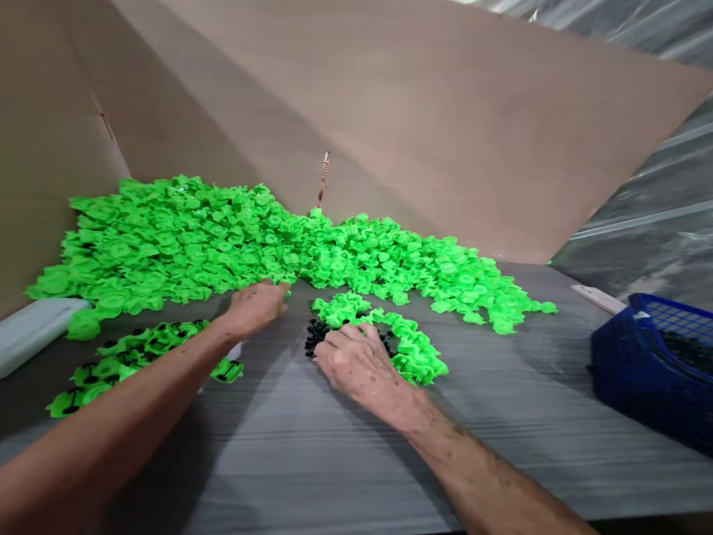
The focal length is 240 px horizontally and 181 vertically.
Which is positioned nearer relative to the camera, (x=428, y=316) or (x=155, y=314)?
(x=155, y=314)

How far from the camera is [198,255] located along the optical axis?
1.374 feet

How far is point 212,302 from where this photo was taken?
1.295 ft

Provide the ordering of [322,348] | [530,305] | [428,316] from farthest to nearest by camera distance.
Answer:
[530,305], [428,316], [322,348]

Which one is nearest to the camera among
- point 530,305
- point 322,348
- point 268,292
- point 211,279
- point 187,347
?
point 187,347

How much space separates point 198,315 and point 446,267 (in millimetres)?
509

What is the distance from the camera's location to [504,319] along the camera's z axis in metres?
0.512

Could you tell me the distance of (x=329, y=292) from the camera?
1.654ft

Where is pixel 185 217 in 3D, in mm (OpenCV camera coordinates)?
(-344, -133, 430)

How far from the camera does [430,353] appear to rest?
373 mm

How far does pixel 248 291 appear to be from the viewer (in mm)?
332

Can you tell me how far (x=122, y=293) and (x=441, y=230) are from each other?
80.4 centimetres

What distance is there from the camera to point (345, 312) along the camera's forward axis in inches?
16.17

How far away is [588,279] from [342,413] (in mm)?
979

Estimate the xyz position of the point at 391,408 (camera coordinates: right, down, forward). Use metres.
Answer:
(0.033, 0.185, 0.240)

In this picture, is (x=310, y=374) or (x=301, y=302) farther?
(x=301, y=302)

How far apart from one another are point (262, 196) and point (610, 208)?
0.996 m

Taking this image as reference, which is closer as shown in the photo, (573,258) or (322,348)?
(322,348)

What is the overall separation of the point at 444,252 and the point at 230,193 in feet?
1.609

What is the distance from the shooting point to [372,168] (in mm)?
585

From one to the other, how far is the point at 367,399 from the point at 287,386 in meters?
0.113

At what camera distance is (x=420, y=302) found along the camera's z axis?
0.534 metres

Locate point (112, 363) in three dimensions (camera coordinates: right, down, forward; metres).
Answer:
(-0.301, 0.158, 0.249)
